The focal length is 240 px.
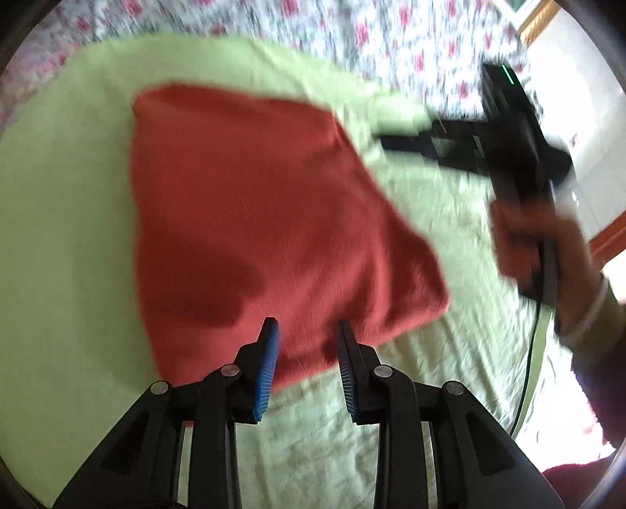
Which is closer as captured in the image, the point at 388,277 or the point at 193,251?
the point at 193,251

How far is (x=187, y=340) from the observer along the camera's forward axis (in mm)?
125

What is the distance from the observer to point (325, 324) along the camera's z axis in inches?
6.46

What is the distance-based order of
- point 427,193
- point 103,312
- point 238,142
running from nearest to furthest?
point 103,312 → point 238,142 → point 427,193

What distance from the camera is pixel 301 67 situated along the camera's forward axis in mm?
309

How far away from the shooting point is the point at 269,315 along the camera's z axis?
0.149 metres

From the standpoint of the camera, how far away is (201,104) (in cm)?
19.7

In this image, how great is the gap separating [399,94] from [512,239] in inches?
16.68

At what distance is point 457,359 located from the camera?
21.0cm

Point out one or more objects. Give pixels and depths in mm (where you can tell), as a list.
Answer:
- folded red cloth (250, 211): 163 mm
- light green sheet (58, 234)

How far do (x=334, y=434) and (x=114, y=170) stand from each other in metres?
0.316

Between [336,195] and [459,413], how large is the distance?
18.8 centimetres

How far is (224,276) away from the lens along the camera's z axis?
0.141 metres

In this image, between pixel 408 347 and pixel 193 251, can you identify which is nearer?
pixel 193 251

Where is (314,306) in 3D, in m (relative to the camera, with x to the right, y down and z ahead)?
(0.004, 0.030, 0.163)

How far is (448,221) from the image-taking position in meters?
0.313

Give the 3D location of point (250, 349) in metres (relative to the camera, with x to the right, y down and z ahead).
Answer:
(-0.024, 0.037, 0.096)

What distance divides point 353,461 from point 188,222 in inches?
8.92
